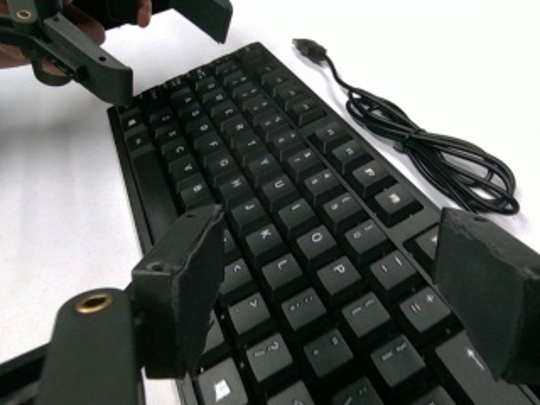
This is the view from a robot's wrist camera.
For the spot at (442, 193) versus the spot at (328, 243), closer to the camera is the spot at (328, 243).
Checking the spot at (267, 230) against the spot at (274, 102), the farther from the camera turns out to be the spot at (274, 102).
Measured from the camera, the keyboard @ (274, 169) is seven inches away.
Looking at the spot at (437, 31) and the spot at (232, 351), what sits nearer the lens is the spot at (232, 351).
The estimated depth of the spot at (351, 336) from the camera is five inches.
